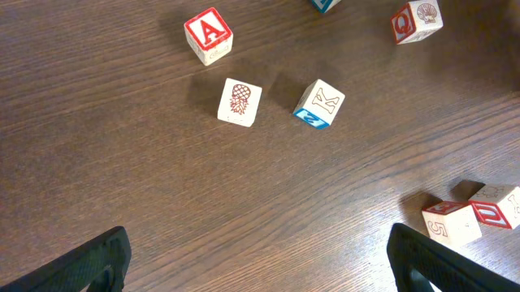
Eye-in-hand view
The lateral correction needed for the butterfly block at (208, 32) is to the left.
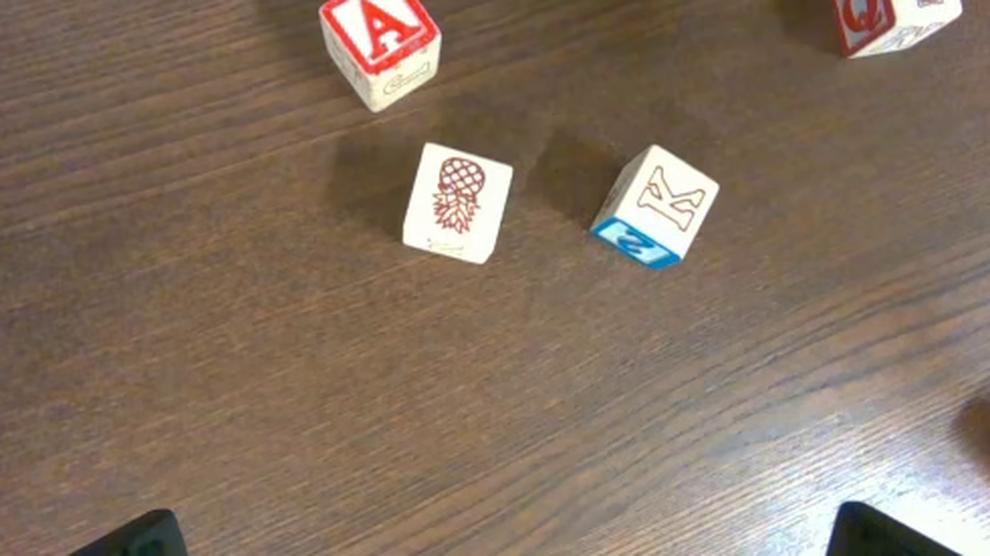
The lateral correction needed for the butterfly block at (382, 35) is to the left.
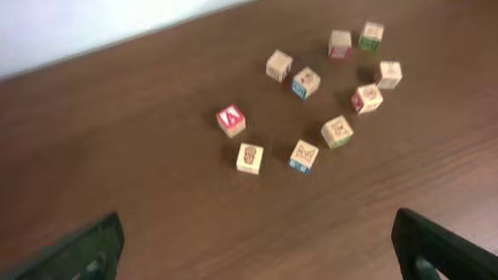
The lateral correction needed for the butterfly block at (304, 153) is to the right.
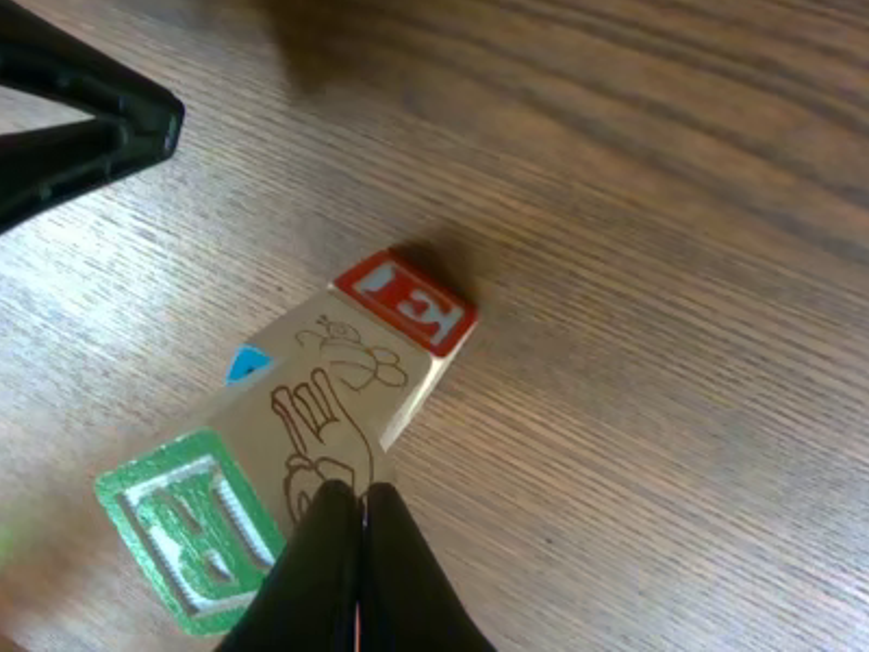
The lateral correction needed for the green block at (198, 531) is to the left.
